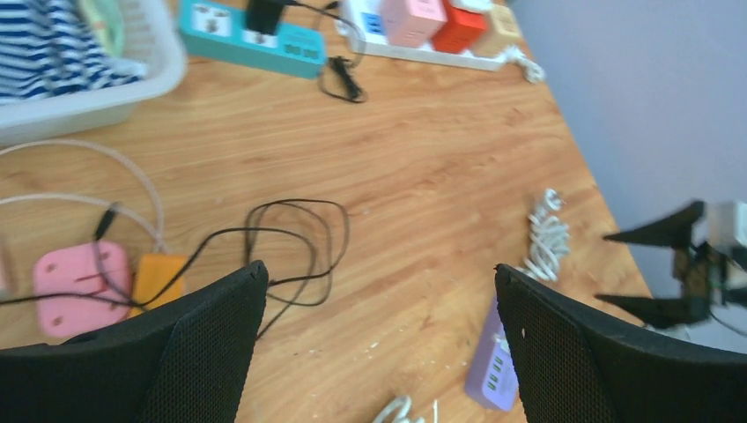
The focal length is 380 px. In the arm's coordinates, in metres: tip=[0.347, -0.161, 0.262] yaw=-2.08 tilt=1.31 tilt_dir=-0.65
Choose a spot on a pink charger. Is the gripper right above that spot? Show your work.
Pink charger: pixel (413, 18)
Going straight down, the gripper lands at: (251, 326)
Gap right in the picture ≈ 0.128 m
Gap up in the picture ≈ 0.381 m
Picture right, in the arm's axes = (cos(yaw), sin(yaw)) = (cos(-2.08), sin(-2.08)) = (-0.487, -0.873)
Picture up, in the arm's axes = (-sin(yaw), cos(yaw)) = (0.873, -0.487)
Move = gap right × picture right + gap up × picture up = 0.128 × (-0.487, -0.873) + 0.381 × (0.873, -0.487) = (0.270, -0.297) m
Target = tip + move = (0.347, -0.161) + (0.270, -0.297) = (0.617, -0.458) m
Distance to move = √(0.270² + (-0.297)²) = 0.401 m
Lined up (within 0.02 m)? 0.401 ≥ 0.02, so no
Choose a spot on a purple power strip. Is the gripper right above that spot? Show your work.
Purple power strip: pixel (491, 387)
Going straight down, the gripper lands at: (251, 326)
Gap right in the picture ≈ 0.271 m
Gap up in the picture ≈ -0.050 m
Picture right, in the arm's axes = (cos(yaw), sin(yaw)) = (cos(-2.08), sin(-2.08)) = (-0.487, -0.873)
Picture up, in the arm's axes = (-sin(yaw), cos(yaw)) = (0.873, -0.487)
Move = gap right × picture right + gap up × picture up = 0.271 × (-0.487, -0.873) + (-0.050) × (0.873, -0.487) = (-0.176, -0.212) m
Target = tip + move = (0.347, -0.161) + (-0.176, -0.212) = (0.171, -0.373) m
Distance to move = √((-0.176)² + (-0.212)²) = 0.276 m
Lined up (within 0.02 m)? 0.276 ≥ 0.02, so no
